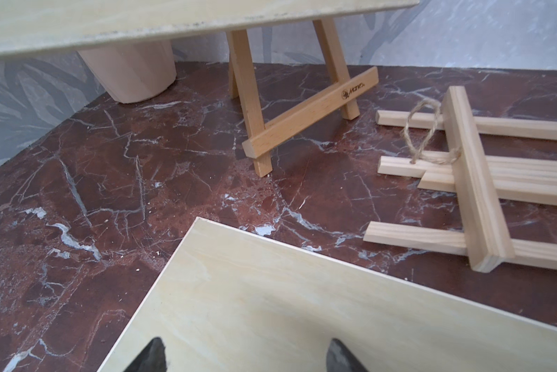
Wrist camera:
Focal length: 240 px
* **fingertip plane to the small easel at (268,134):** 0.20 m
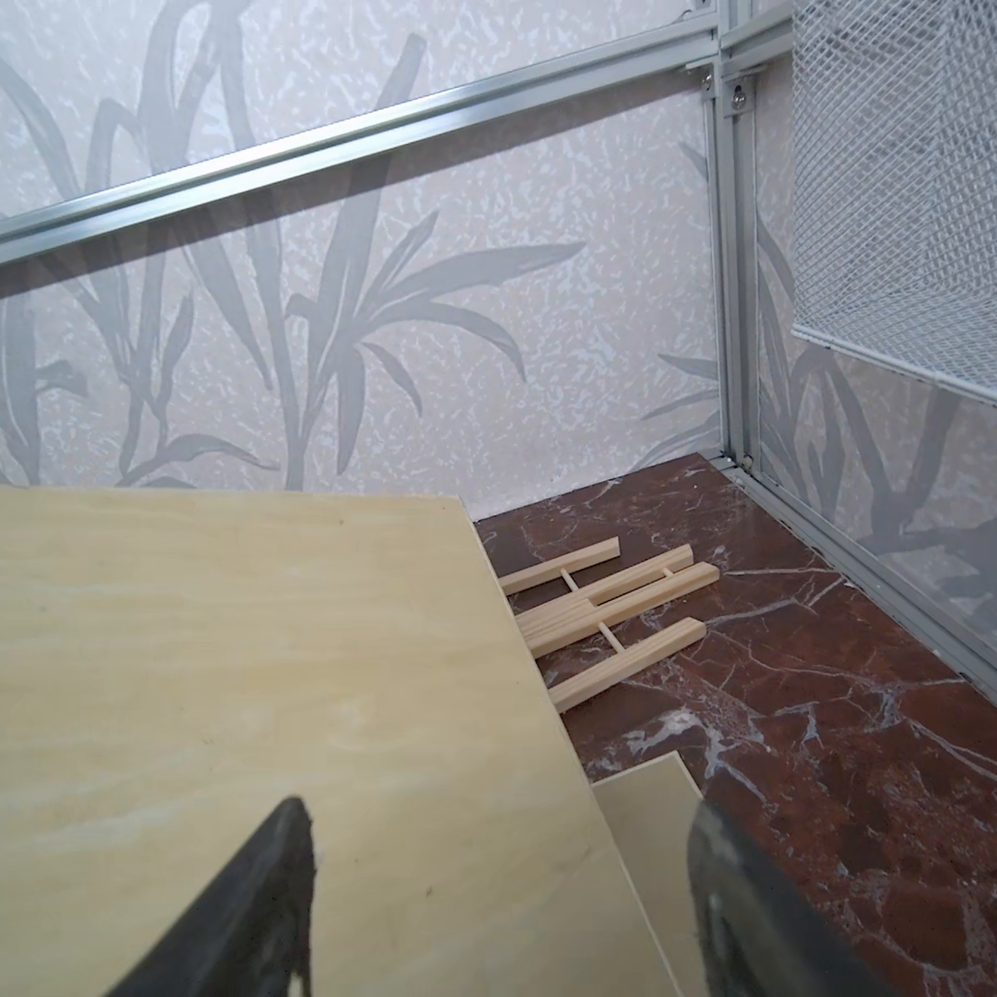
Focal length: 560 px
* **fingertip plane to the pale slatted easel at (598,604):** 0.34 m
